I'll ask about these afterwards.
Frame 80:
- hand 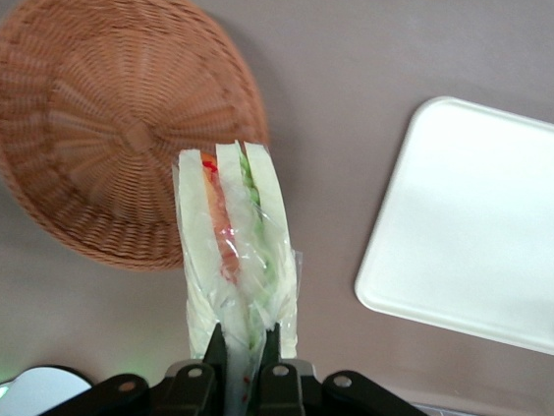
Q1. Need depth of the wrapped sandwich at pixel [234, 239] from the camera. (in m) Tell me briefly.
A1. Around 0.151m.

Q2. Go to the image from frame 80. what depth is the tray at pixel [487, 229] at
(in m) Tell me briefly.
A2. Looks like 0.433m.

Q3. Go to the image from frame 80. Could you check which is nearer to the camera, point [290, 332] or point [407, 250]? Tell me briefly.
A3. point [290, 332]

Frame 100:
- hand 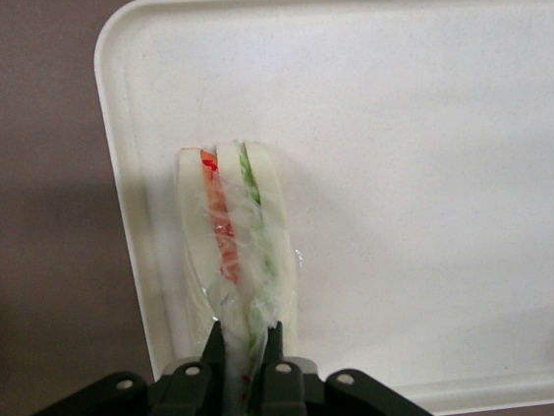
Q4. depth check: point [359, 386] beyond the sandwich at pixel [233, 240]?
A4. No.

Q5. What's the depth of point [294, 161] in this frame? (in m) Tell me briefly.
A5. About 0.219m from the camera.

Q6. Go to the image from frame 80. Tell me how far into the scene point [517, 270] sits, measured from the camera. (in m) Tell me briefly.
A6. That's 0.446m.

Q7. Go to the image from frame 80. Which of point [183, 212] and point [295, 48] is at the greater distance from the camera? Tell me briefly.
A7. Point [295, 48], by depth.

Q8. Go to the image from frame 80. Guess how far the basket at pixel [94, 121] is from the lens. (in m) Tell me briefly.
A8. It's roughly 0.435m from the lens.

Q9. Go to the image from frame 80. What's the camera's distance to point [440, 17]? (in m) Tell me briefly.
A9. Approximately 0.370m.

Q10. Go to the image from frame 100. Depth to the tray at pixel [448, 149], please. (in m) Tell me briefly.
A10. Depth: 0.219m.

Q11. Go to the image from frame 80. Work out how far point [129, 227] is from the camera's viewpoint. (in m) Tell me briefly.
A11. It's about 0.463m away.

